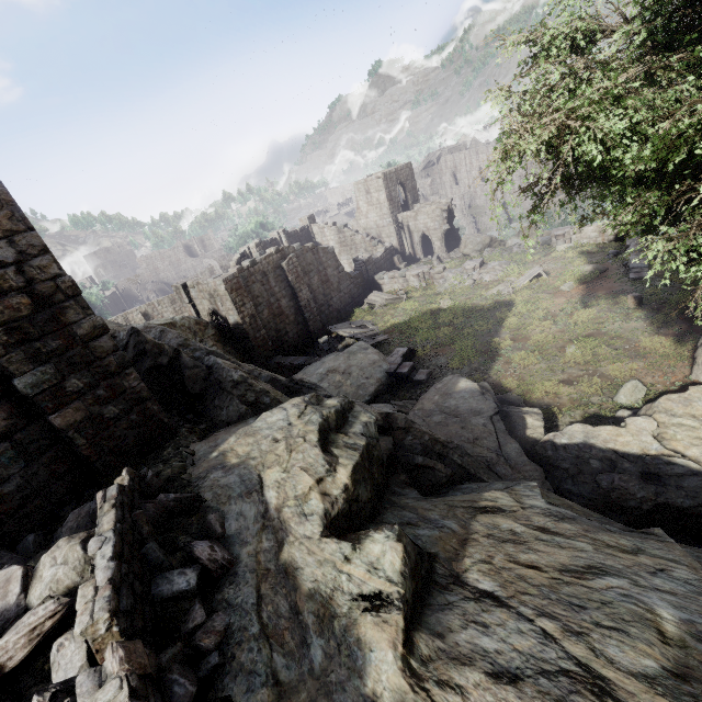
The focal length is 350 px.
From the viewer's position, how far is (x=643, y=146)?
6711mm

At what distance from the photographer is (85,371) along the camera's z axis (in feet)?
17.7

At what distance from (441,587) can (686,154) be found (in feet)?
25.0

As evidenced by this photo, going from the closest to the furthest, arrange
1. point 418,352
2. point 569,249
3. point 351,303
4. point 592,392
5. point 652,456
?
point 652,456
point 592,392
point 418,352
point 569,249
point 351,303

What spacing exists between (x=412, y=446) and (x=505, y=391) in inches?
313

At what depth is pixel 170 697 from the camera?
261 centimetres

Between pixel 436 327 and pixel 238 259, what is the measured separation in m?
20.3

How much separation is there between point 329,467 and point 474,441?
643 cm

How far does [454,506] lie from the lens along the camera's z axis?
15.8 ft

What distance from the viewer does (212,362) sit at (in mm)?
8055

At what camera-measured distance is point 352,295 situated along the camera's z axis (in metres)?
31.2

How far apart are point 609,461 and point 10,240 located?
11750 mm

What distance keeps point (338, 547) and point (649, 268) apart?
22643 millimetres

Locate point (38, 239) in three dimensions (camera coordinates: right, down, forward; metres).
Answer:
(-4.41, -1.57, 4.96)

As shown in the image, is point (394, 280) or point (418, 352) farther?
point (394, 280)

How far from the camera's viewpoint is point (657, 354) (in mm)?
12734

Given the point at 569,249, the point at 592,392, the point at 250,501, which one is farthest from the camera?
the point at 569,249

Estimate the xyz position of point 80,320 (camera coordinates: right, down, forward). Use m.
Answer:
(-4.13, -0.46, 5.36)

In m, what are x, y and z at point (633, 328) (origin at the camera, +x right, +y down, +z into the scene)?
(11.75, -0.94, 14.60)

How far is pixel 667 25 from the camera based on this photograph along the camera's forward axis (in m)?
6.76

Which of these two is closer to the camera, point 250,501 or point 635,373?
point 250,501

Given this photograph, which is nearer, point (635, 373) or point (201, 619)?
point (201, 619)

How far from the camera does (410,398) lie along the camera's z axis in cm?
1608
